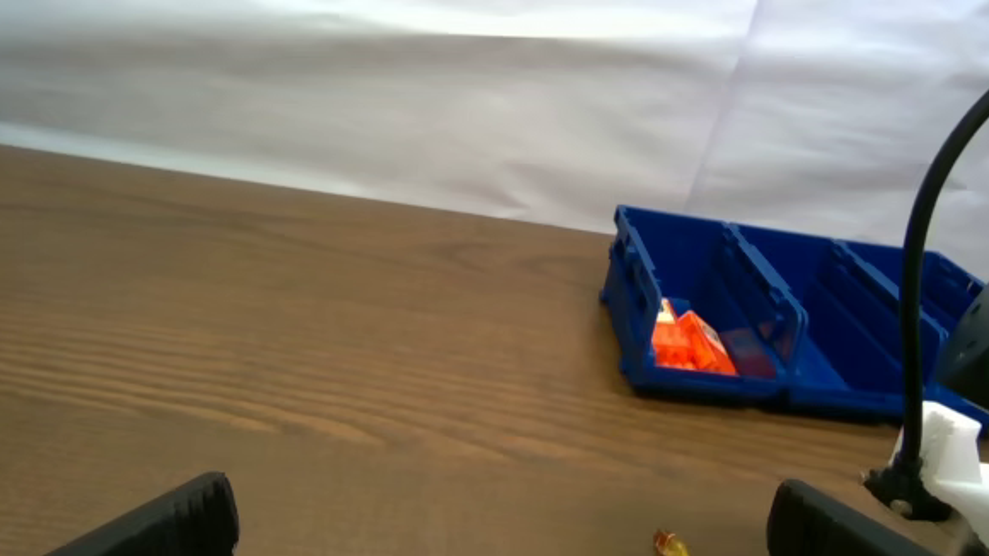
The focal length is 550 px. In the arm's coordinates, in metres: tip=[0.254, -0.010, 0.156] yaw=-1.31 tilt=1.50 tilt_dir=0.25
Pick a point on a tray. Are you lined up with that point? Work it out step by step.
Tray: pixel (776, 333)
Where the gripper would land, going straight down: below the picture
Offset right in the picture ≈ 0.193 m
Offset up in the picture ≈ 0.255 m
Picture right, in the arm's axes = (cos(yaw), sin(yaw)) = (cos(-1.31), sin(-1.31)) = (0.258, -0.966)
Picture up, in the arm's axes = (-sin(yaw), cos(yaw)) = (0.966, 0.258)
Move = offset right × picture right + offset up × picture up = 0.193 × (0.258, -0.966) + 0.255 × (0.966, 0.258) = (0.296, -0.121) m
Goal = tip + move = (0.254, -0.010) + (0.296, -0.121) = (0.550, -0.131) m
Distance to move = √(0.296² + (-0.121)²) = 0.320 m
Lined up (within 0.02 m)? 0.320 ≥ 0.02, so no
